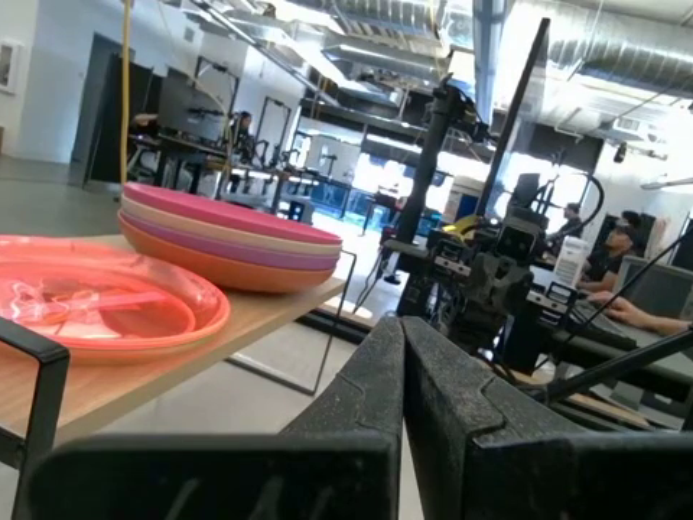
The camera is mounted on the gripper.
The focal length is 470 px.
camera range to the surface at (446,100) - 1.13 m
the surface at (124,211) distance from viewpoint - 0.36 m
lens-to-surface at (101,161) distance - 4.69 m
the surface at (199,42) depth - 4.91 m
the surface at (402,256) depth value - 1.13 m
